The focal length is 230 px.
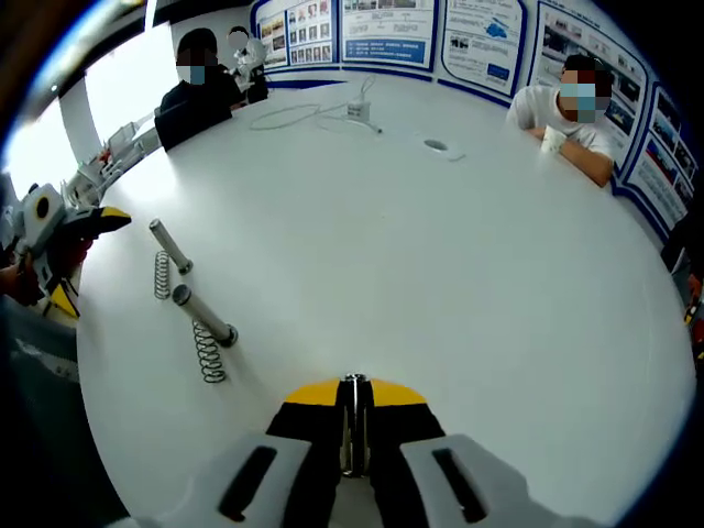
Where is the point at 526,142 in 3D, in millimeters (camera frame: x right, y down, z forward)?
(475, -359, 441)

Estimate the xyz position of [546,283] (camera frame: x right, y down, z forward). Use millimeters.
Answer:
(180, 11, 166)

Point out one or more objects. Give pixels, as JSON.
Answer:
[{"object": "pin", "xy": [352, 427]}]

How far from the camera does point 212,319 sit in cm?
11.5

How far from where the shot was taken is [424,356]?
0.13 m

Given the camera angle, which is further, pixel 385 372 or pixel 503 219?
pixel 503 219

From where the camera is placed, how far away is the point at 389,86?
74.0cm

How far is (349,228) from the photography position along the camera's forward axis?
201 millimetres

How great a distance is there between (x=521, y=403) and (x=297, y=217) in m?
0.24

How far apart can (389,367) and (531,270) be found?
0.17 metres

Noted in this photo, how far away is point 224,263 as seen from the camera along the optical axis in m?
0.18

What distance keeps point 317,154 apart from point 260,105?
0.52 metres

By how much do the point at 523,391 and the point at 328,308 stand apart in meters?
0.15

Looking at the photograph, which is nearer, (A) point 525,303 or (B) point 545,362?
(B) point 545,362

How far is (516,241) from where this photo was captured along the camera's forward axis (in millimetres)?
197

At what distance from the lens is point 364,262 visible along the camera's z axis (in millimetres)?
178

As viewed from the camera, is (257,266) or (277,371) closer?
(277,371)

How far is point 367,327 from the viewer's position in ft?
0.48
